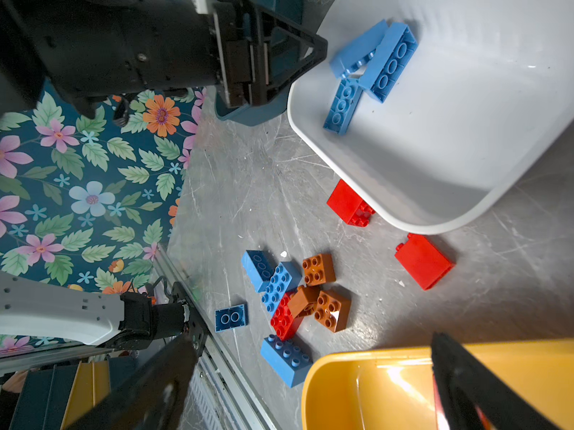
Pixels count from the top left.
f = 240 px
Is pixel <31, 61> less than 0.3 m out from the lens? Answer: Yep
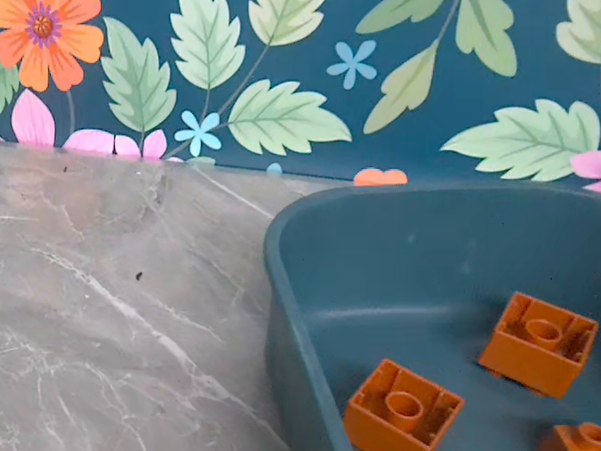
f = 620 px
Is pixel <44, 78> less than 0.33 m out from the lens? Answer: Nope
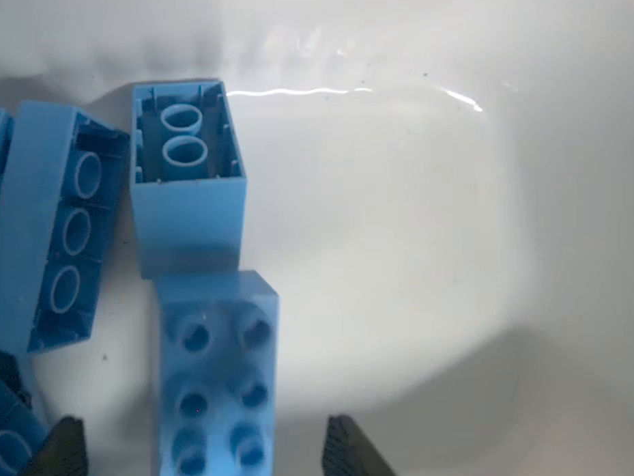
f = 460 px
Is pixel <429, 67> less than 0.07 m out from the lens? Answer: Nope
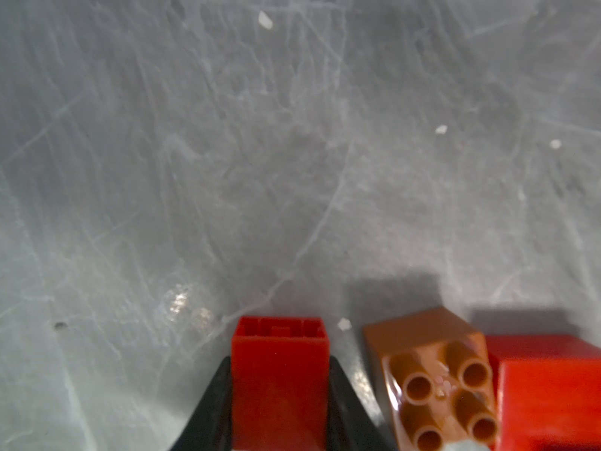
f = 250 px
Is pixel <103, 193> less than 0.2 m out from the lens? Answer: Yep
